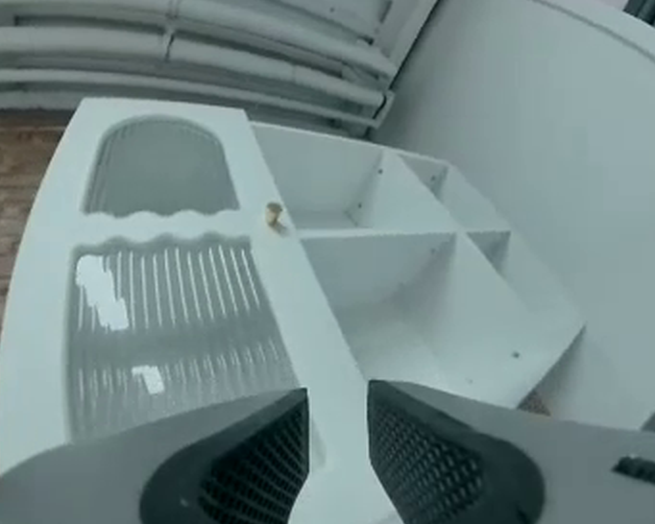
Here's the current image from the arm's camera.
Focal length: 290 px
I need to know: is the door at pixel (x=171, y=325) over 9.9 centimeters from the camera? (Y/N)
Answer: Y.
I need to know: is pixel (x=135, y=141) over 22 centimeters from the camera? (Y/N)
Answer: Y.
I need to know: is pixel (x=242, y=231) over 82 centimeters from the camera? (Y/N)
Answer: N.
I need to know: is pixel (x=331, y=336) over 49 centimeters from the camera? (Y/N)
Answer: N.
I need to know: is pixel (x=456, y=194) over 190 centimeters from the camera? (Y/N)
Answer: N.
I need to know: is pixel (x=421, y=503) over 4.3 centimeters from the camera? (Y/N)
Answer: Y.
